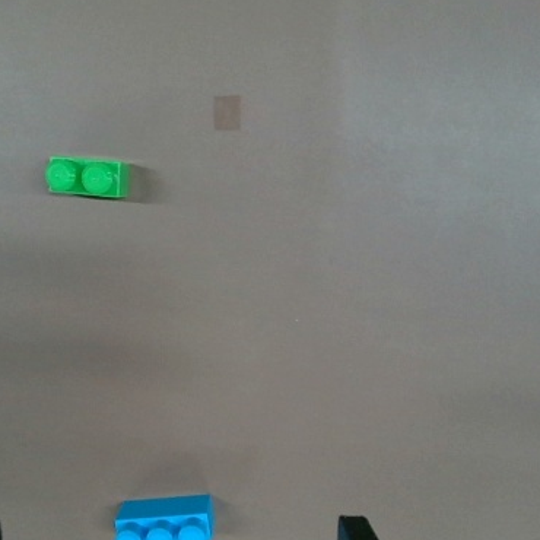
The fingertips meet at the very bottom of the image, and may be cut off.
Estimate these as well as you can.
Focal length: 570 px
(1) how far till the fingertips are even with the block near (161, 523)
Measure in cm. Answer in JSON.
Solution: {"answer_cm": 38.1}
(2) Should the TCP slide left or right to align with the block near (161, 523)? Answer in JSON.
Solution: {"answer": "left"}
